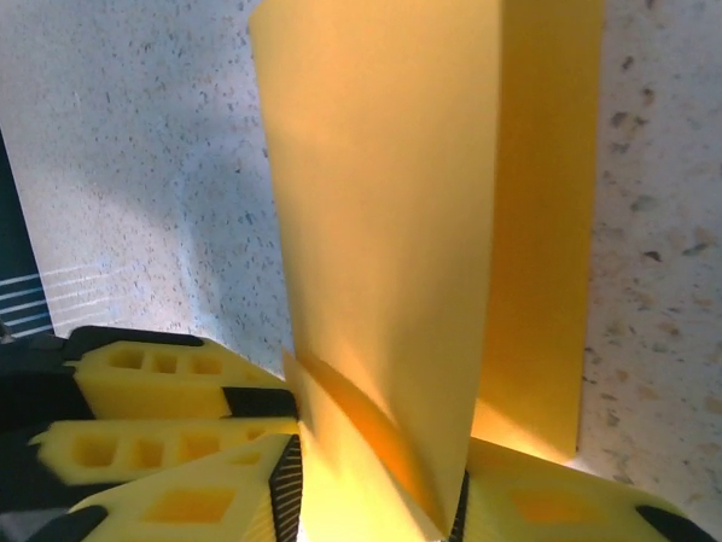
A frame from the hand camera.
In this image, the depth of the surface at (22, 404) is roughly 13 cm.
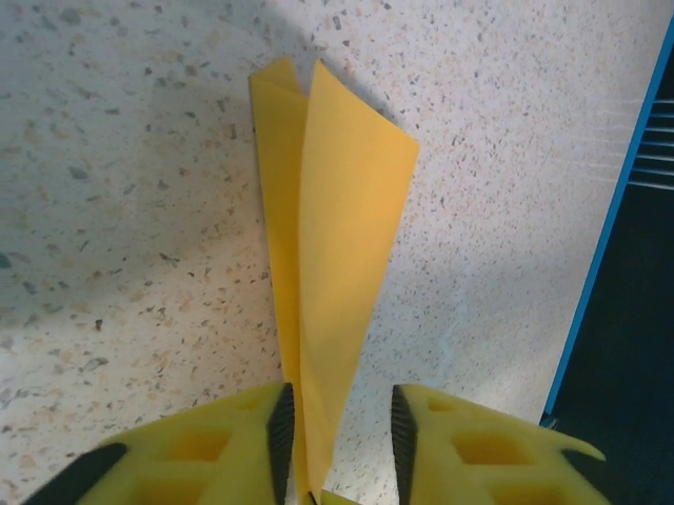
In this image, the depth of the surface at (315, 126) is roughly 14 cm.
